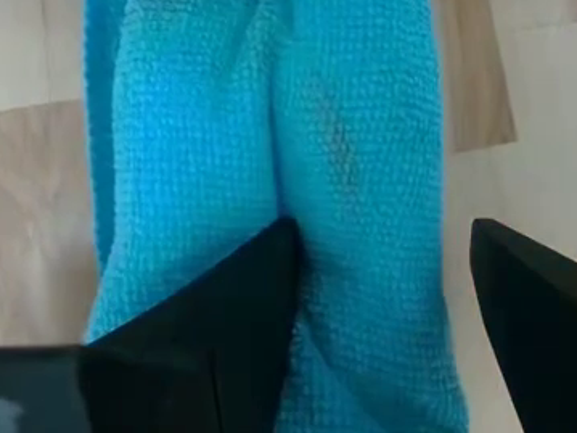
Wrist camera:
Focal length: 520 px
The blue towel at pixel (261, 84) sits 4.1 cm from the gripper's fingertips.
